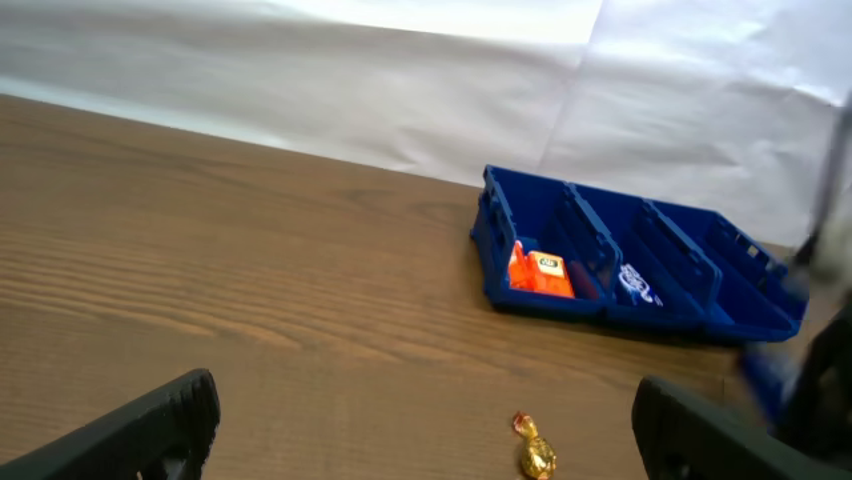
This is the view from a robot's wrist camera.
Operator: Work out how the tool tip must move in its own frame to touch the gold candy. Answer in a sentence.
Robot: Shift 6.8 cm right, 16.5 cm down and 11.5 cm forward.
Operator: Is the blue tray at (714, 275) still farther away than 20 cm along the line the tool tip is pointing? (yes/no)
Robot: yes
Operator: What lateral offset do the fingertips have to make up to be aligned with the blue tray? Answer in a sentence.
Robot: I'd say 25.1 cm right.
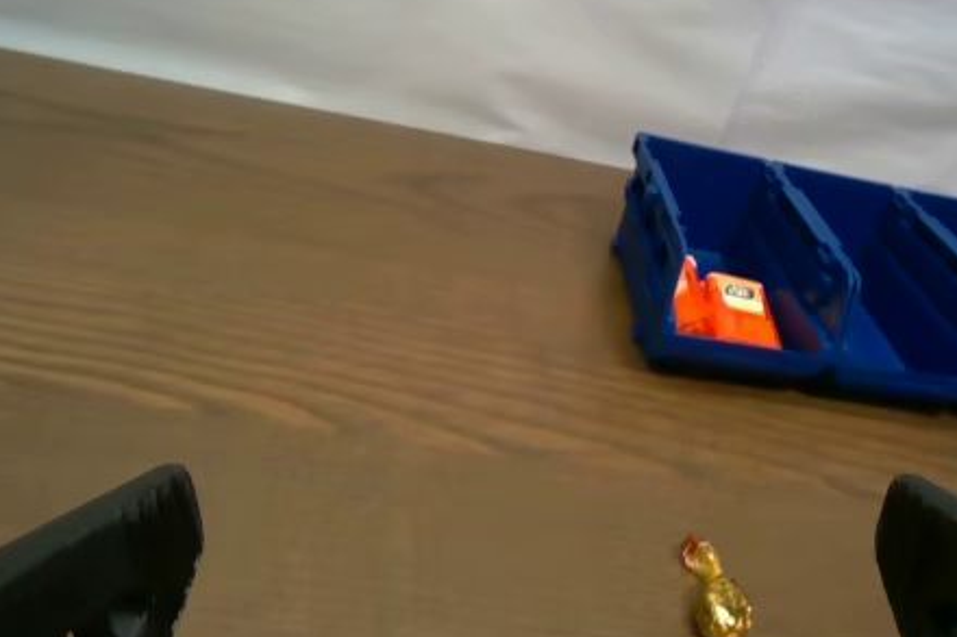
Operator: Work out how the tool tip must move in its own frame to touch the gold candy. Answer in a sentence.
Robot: Shift 6.8 cm right, 16.5 cm down and 11.4 cm forward.
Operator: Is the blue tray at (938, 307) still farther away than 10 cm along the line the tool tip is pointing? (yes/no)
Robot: yes
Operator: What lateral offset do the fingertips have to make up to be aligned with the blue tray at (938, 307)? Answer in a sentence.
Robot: I'd say 23.6 cm right.
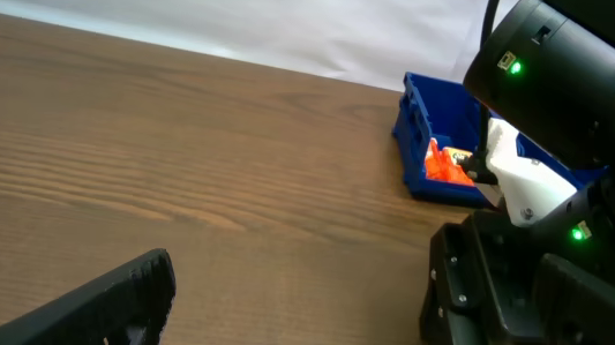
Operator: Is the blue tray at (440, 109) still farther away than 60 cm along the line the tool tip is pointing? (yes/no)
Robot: no
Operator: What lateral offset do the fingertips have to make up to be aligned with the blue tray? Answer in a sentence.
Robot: I'd say 9.9 cm right.
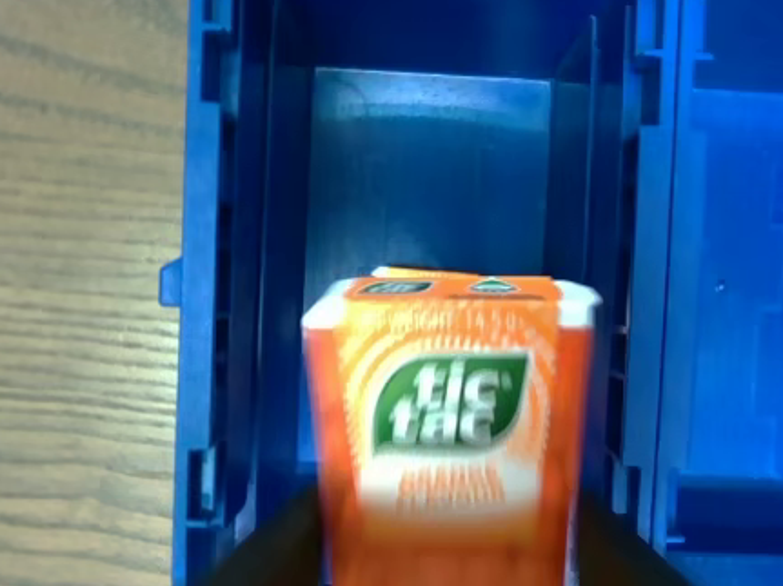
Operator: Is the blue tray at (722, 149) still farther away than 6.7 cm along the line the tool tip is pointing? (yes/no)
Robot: yes
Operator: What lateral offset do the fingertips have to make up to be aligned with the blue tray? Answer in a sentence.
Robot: I'd say 9.0 cm right.
